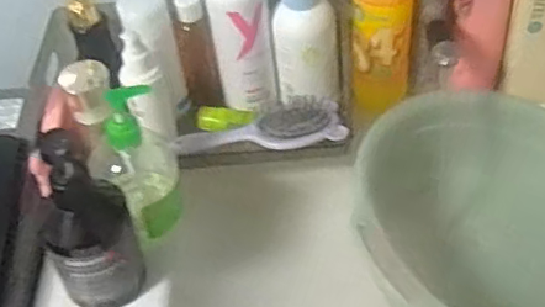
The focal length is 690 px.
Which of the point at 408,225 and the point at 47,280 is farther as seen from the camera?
the point at 408,225

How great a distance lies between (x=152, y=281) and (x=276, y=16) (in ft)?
0.96

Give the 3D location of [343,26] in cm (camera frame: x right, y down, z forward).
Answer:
(7.5, -13.4, 72.9)

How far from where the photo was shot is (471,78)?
0.75 metres

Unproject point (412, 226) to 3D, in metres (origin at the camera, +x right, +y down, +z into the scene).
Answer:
(0.156, 0.081, 0.768)

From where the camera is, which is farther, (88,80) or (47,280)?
(88,80)

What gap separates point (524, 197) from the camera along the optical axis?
2.422ft

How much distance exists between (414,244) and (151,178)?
0.30m

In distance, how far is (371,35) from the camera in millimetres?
696

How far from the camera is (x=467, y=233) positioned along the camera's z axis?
29.66 inches

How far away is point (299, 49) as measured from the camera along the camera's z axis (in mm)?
724

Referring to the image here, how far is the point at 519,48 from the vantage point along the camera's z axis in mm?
716

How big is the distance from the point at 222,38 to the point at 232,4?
4.2cm

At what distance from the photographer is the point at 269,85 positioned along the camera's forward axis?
752 mm

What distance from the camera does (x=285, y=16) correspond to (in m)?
0.71

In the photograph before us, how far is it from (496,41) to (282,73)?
226 mm

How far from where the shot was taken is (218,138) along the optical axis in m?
0.72

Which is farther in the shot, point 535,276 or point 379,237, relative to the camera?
point 535,276

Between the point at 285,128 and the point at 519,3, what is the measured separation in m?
0.27

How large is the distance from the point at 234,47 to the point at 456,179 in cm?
28.6

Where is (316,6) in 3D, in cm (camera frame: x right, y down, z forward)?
(4.4, -14.6, 69.2)
